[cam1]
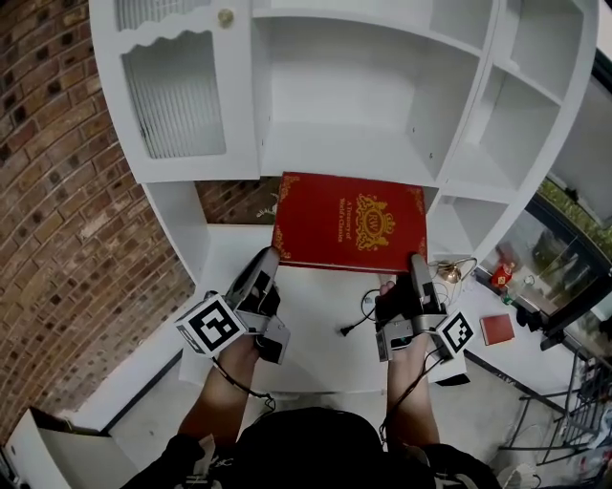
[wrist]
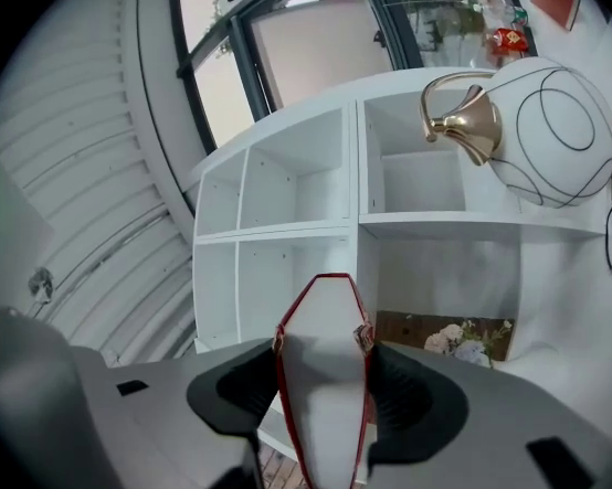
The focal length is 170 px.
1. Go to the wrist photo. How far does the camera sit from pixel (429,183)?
45.0 cm
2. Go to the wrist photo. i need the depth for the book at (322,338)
7.9 cm
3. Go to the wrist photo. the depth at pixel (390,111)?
31.0 cm
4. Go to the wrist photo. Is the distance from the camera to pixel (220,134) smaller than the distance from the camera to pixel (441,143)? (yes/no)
No
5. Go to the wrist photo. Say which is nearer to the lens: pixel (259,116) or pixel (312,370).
Pixel (312,370)
